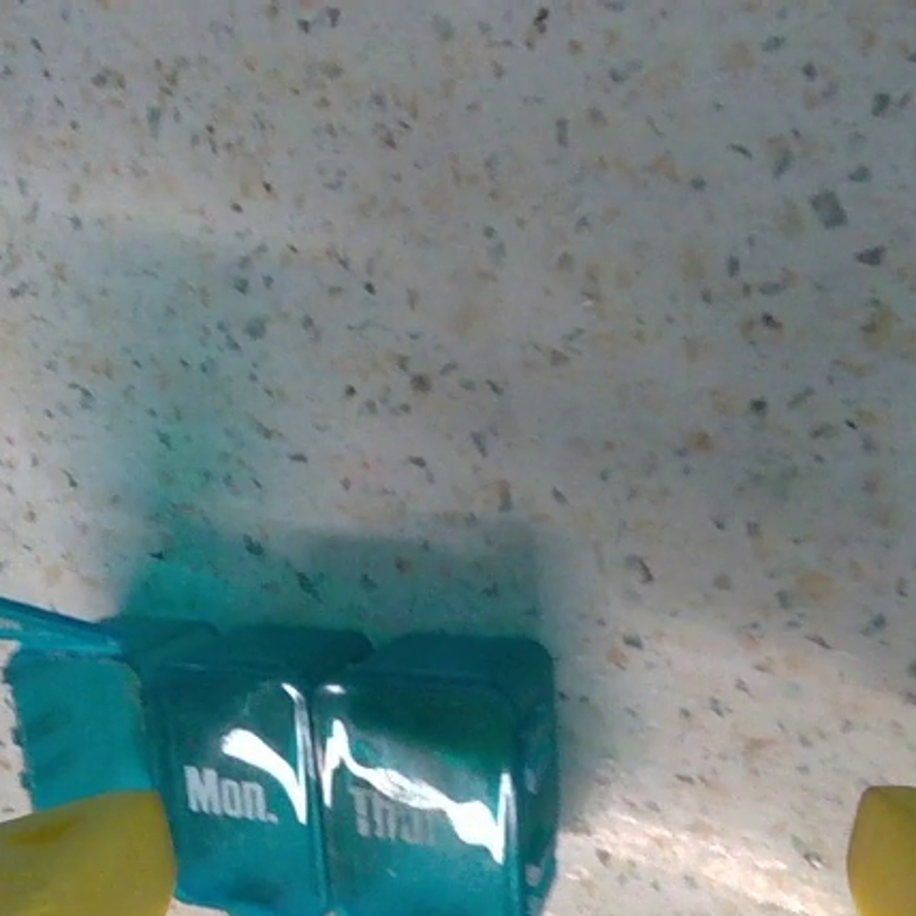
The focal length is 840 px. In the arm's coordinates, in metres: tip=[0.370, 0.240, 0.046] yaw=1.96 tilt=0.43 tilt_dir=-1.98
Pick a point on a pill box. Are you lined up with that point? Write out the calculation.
Pill box: at (349, 793)
Spot straight below the gripper: (551, 761)
Gap right in the picture ≈ -0.027 m
Gap up in the picture ≈ -0.005 m
Picture right, in the arm's axes = (cos(yaw), sin(yaw)) = (cos(1.96), sin(1.96)) = (-0.379, 0.925)
Picture up, in the arm's axes = (-sin(yaw), cos(yaw)) = (-0.925, -0.379)
Move = gap right · picture right + gap up · picture up = -0.027 · (-0.379, 0.925) + (-0.005) · (-0.925, -0.379) = (0.015, -0.023) m
New position = tip + move = (0.370, 0.240) + (0.015, -0.023) = (0.385, 0.217) m
Length of the move = √(0.015² + (-0.023)²) = 0.027 m
Lined up (within 0.02 m)? 0.027 ≥ 0.02, so no
